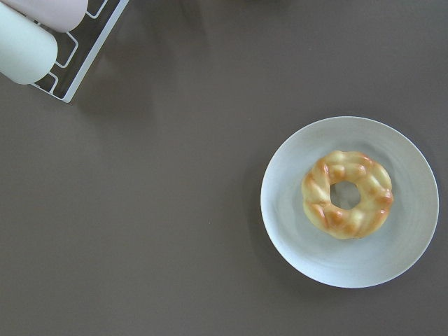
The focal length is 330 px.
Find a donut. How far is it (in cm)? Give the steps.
Pixel: (353, 167)
Opposite edges: (309, 170), (385, 219)
Size in pixels = √((385 - 309)² + (219 - 170)²) = 90 px
True size ≈ 10.1 cm
Depth = focal length × true size / size in pixels = 330 × 10.1 / 90 = 37.0 cm
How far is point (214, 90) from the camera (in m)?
0.451
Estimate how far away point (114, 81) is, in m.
0.475
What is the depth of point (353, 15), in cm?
43.6
